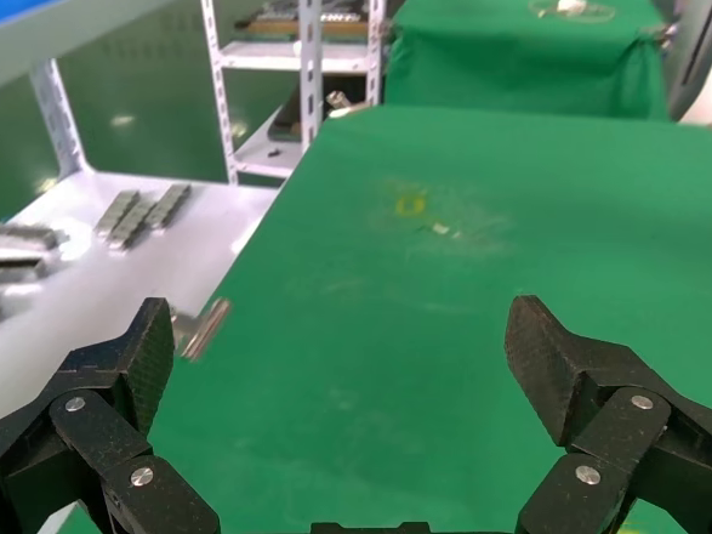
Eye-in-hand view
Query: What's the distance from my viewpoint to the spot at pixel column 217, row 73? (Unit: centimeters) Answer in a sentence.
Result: The spot at pixel column 217, row 73 lies at roughly 150.1 centimeters from the camera.
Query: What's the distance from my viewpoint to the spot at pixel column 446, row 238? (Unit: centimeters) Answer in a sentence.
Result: The spot at pixel column 446, row 238 lies at roughly 58.5 centimeters from the camera.
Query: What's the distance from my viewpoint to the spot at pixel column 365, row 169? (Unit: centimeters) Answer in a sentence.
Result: The spot at pixel column 365, row 169 lies at roughly 70.4 centimeters from the camera.
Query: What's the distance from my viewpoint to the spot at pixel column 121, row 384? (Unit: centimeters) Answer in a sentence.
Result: The spot at pixel column 121, row 384 lies at roughly 11.4 centimeters from the camera.
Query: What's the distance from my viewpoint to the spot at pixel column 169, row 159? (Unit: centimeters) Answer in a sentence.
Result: The spot at pixel column 169, row 159 lies at roughly 236.2 centimeters from the camera.
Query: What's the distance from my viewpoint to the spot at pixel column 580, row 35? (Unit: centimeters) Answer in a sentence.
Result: The spot at pixel column 580, row 35 lies at roughly 128.7 centimeters from the camera.
